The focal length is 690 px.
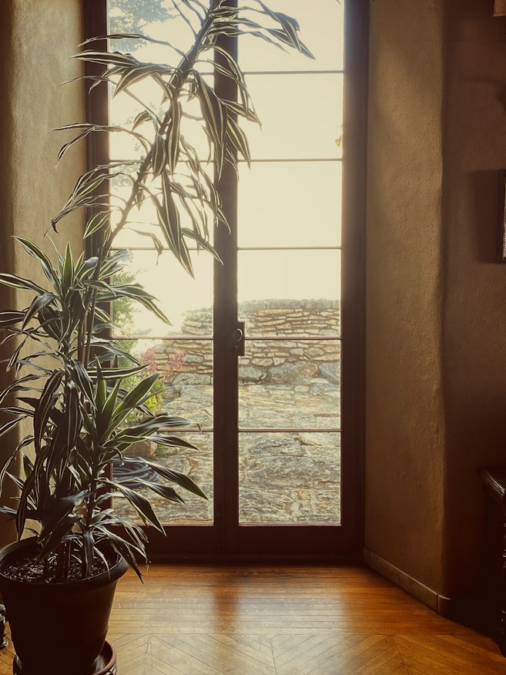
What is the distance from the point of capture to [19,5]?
2.71m

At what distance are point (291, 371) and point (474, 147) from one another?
1350mm

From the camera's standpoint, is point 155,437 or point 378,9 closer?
point 155,437

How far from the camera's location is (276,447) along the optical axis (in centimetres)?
356

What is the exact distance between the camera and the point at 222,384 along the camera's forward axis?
348cm

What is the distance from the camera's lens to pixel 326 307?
11.4ft

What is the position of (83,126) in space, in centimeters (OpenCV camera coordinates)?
(-63, -78, 246)

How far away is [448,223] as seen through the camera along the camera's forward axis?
9.75 ft

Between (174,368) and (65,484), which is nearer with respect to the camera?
(65,484)

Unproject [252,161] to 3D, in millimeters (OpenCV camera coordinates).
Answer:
(-4, -864, 3329)

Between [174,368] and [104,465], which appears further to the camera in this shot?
[174,368]

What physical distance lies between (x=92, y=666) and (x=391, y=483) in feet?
5.17

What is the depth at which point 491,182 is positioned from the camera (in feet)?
9.73

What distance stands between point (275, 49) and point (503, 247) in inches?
55.9

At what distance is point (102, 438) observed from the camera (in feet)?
7.99

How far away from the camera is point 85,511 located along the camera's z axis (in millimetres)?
2555

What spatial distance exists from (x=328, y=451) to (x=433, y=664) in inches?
42.3

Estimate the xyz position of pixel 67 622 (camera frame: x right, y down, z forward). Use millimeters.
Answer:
(-630, 957, 2388)

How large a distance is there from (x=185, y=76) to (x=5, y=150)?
0.93 m

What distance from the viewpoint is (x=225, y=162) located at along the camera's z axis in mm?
3286

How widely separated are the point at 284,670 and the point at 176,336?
153cm
